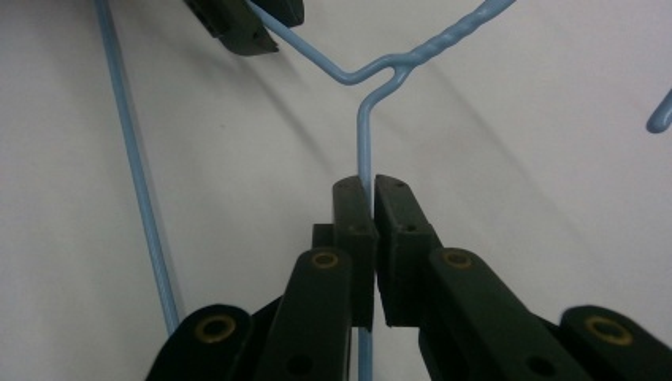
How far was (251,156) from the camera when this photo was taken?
159 millimetres

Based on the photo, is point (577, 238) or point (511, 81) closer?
point (577, 238)

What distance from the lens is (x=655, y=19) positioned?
198 mm

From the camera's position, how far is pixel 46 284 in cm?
13.8

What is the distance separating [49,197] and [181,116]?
0.066 meters

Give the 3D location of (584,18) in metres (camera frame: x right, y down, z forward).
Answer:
(0.142, -0.098, 0.196)

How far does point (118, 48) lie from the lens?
17.5 cm

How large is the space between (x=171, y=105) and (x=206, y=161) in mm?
35

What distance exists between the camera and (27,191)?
5.88 inches

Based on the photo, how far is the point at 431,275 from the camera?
0.221 feet

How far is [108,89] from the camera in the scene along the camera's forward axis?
0.167m

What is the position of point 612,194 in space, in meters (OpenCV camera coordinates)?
(0.130, 0.002, 0.160)

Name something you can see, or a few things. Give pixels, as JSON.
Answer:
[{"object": "hanger", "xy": [365, 143]}]

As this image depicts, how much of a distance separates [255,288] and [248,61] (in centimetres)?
11.2

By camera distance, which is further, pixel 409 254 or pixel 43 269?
pixel 43 269

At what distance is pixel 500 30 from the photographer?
190 millimetres

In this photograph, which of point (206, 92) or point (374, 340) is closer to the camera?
point (374, 340)
